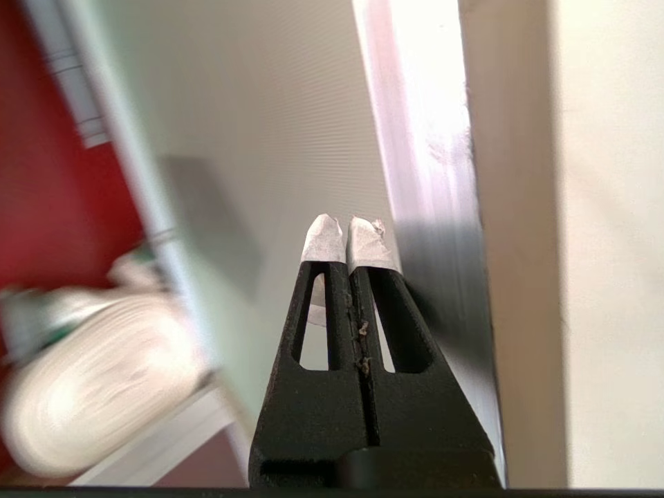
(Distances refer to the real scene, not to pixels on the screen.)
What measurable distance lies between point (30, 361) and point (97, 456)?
16.4 centimetres

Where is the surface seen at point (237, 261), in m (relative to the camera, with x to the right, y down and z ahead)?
(-0.104, 0.013, 0.494)

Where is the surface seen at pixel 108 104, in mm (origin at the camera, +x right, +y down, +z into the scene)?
(-276, -178, 544)

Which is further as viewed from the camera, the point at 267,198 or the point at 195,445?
the point at 195,445

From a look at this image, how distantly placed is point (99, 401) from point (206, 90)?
47.1 centimetres

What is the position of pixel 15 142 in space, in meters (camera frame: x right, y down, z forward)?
(-0.440, -0.148, 0.601)

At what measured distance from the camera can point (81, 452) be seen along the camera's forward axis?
60.0 cm

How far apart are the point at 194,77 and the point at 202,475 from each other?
23.87 inches

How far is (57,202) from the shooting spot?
65.2 centimetres

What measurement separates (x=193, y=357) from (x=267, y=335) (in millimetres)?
242

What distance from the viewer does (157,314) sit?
66.5cm

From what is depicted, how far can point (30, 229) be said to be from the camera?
0.631 m

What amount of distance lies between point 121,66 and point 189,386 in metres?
0.473

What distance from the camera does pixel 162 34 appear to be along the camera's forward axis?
1.389 ft

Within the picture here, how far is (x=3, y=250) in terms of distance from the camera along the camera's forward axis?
0.611m

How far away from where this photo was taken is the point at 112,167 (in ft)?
2.314

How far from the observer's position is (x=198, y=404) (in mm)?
695

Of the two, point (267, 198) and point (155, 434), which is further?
point (155, 434)

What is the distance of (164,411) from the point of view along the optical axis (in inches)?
26.84

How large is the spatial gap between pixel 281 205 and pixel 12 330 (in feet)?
1.386
